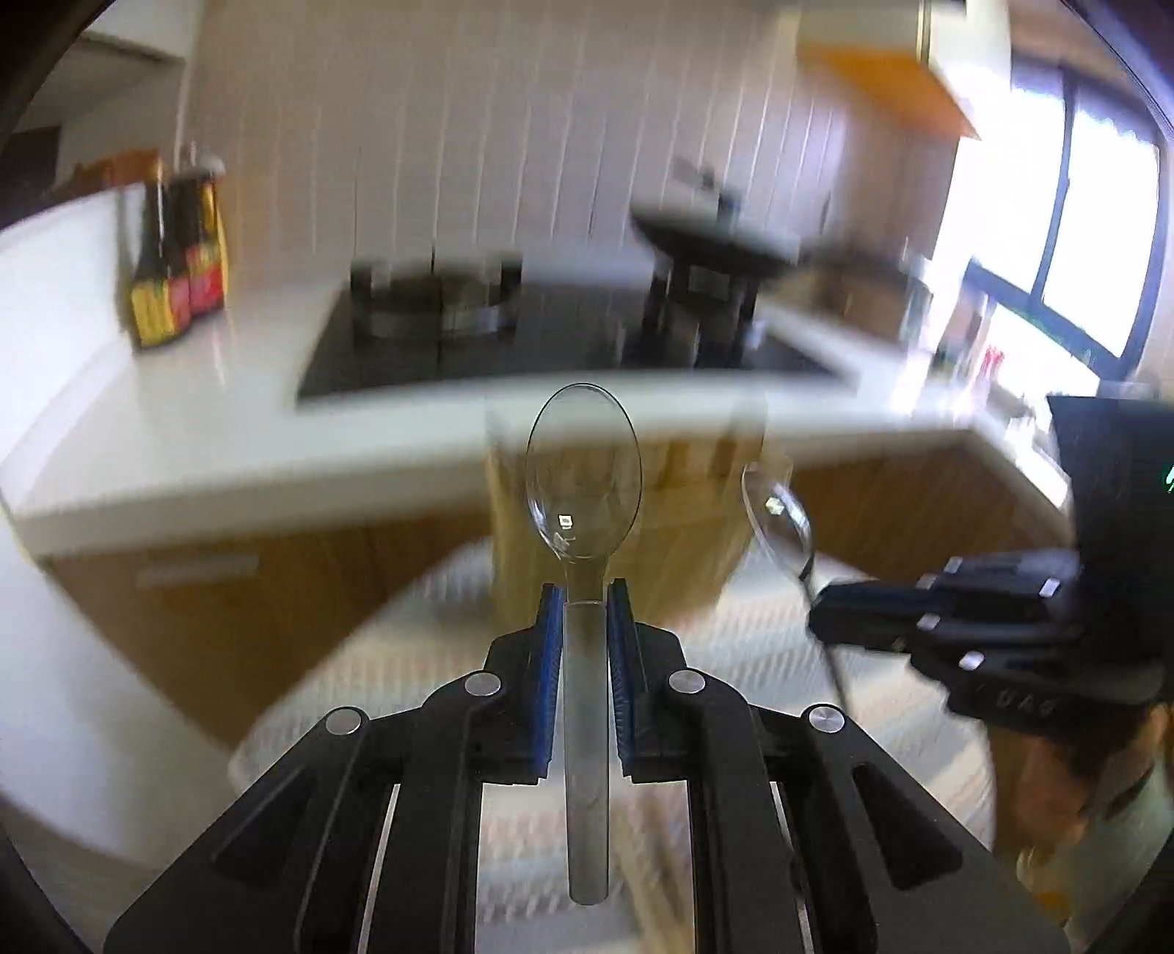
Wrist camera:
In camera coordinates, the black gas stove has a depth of 0.46 metres.
